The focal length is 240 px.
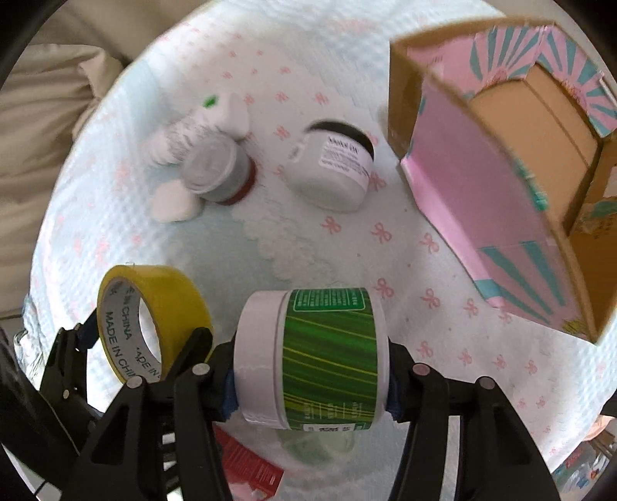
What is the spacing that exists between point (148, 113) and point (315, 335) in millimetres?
371

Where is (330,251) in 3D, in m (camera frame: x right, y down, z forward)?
(0.017, -0.010, 0.185)

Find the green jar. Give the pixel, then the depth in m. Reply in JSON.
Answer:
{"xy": [326, 357], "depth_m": 0.079}

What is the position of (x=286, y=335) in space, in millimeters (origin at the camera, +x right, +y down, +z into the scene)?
(-8, 26, 84)

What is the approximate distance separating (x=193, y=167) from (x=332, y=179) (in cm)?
11.8

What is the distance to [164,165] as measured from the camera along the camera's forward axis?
20.3cm

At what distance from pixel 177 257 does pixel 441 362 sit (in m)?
0.263

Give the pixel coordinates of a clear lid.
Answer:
(316,443)

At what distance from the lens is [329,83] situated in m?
0.180

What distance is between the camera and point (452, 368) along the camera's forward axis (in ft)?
0.518

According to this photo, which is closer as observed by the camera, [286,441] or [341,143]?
[341,143]

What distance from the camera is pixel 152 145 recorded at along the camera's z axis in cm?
18.2

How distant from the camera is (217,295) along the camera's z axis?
0.204m

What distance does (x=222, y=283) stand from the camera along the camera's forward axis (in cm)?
20.3

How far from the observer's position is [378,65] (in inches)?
6.61

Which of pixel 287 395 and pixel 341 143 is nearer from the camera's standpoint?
pixel 287 395

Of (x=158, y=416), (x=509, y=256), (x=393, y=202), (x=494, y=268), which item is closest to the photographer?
(x=158, y=416)

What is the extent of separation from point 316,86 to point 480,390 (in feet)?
0.838

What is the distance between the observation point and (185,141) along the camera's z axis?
172 mm
